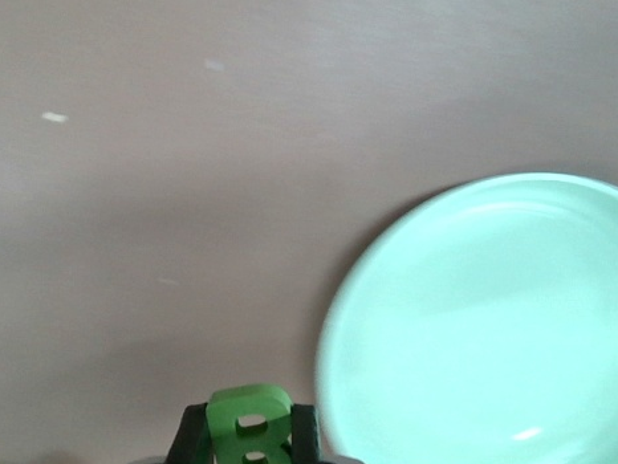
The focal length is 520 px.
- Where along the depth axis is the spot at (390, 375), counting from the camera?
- Roughly 28.0 cm.
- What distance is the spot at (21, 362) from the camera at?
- I'd estimate 26.7 cm.
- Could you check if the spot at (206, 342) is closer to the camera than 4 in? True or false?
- false
